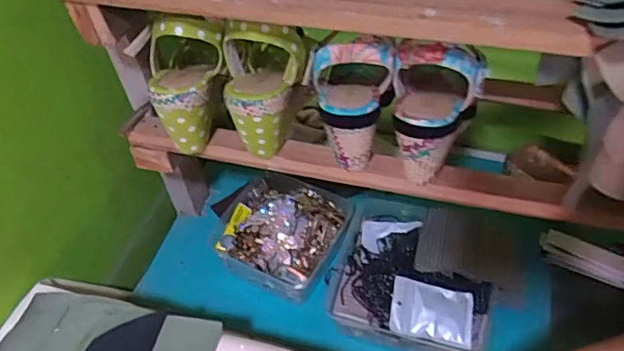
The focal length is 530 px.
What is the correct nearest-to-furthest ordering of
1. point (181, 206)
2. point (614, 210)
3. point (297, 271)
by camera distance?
point (614, 210), point (297, 271), point (181, 206)

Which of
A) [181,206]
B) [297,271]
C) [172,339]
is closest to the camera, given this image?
[172,339]

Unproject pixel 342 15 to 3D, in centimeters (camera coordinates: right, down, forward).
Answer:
(2.4, -12.5, 41.8)

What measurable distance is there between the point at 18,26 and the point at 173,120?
0.20 metres

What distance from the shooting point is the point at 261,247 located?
716mm

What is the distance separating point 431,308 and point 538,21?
14.74 inches

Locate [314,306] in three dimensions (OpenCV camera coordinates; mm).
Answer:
(3, 178, 723)

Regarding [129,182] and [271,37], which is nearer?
[271,37]

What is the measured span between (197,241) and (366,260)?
0.875ft

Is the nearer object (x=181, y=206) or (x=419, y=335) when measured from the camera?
(x=419, y=335)

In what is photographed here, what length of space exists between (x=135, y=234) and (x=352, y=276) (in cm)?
34.1

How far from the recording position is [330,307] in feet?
2.17

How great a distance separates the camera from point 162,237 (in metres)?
0.84

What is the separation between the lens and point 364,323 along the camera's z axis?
664 mm

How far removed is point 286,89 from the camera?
527 millimetres

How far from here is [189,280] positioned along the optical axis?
78.0cm

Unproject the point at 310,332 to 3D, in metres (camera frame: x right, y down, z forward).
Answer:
(-0.002, 0.207, 0.701)

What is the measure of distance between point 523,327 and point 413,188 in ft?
0.96

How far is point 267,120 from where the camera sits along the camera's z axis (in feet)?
1.73

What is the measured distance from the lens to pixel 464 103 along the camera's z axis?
48.1cm

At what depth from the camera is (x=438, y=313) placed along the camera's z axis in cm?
64.0

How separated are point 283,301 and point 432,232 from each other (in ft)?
0.73
